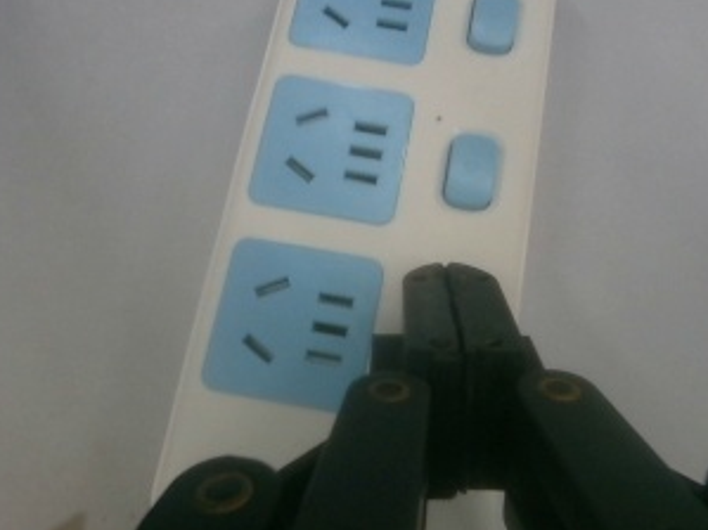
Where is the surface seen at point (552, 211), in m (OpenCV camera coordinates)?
(0.059, -0.016, 0.147)

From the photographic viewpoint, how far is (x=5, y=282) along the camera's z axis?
0.150 m

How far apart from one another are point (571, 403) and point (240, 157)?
91 mm

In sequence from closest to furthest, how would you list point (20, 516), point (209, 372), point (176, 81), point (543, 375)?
point (543, 375) < point (209, 372) < point (20, 516) < point (176, 81)

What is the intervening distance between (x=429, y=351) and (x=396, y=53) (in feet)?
0.276

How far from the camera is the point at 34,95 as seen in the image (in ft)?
0.535

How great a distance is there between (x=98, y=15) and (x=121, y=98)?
30 millimetres

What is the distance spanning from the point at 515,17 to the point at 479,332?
92 millimetres

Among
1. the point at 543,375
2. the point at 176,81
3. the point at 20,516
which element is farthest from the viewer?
the point at 176,81

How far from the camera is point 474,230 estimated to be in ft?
0.383

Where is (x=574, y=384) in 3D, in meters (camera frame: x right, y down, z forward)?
(0.032, 0.017, 0.071)

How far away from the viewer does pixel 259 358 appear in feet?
0.370

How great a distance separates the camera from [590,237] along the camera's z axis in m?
0.145

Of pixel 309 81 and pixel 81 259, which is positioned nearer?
pixel 309 81

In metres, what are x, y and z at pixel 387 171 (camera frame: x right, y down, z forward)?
(0.008, -0.022, 0.121)

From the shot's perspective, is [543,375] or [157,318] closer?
[543,375]

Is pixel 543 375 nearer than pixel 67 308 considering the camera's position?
Yes

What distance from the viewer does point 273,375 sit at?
0.112 m

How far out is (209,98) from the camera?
0.160 metres

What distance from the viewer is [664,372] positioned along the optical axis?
135 mm

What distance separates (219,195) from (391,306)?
6.8 centimetres

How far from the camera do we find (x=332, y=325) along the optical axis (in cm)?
11.3

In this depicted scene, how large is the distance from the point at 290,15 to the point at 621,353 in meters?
0.126
